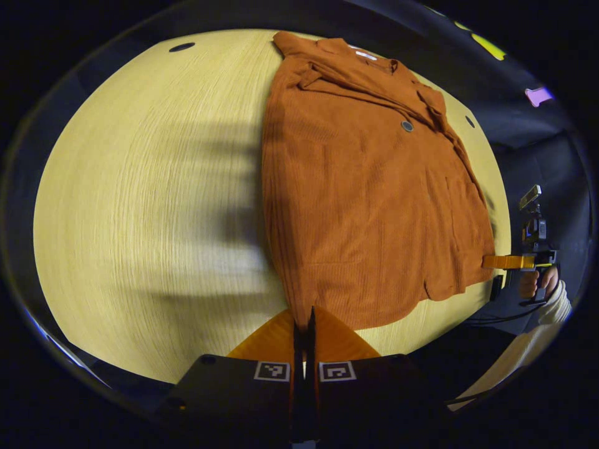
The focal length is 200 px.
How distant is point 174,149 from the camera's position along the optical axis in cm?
15.4

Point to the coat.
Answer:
[371, 187]

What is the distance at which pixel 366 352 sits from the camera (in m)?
0.07

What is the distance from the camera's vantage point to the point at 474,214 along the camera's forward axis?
0.28m

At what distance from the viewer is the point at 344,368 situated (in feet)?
0.19

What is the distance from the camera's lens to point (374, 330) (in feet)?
0.68

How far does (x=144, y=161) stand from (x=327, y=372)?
23.2cm

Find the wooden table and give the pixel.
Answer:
(146, 206)

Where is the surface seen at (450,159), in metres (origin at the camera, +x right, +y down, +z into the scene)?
(0.280, -0.141, 0.277)

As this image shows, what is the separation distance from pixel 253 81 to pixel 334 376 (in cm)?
30.1

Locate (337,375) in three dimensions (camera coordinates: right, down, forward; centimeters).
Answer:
(1.4, 6.6, 5.5)

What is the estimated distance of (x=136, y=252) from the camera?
0.458ft

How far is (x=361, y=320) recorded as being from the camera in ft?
0.63

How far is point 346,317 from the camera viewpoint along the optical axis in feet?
0.62
